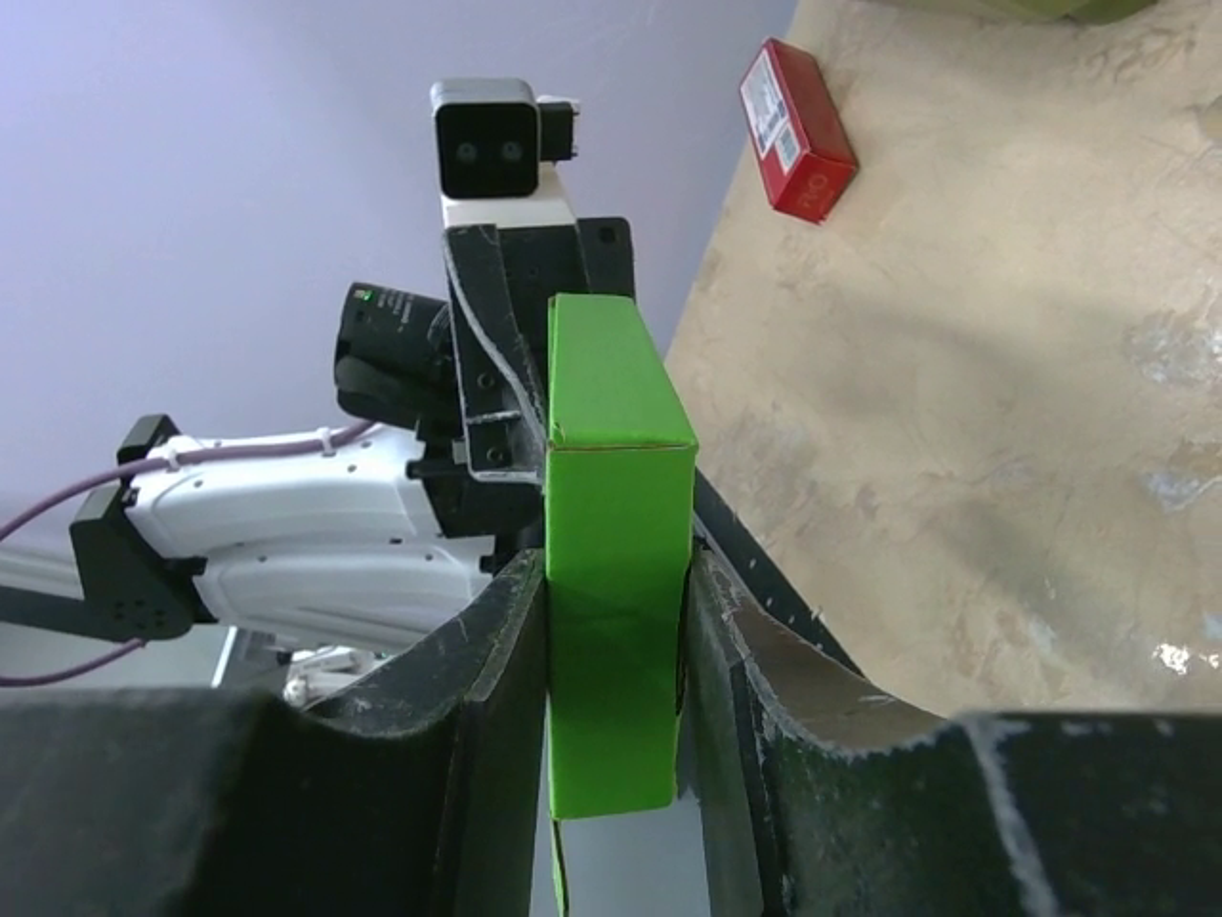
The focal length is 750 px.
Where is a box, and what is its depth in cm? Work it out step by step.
Location: (804, 153)
Opposite edges: (753, 147), (836, 113)
Apparent size = sqrt((836 - 753)^2 + (147 - 113)^2) = 90 px
Actual size: about 6.2 cm
Distance = focal length * actual size / apparent size = 750 * 6.2 / 90 = 51.7 cm
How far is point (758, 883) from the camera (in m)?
0.069
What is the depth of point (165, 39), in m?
0.617
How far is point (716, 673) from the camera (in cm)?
8.4
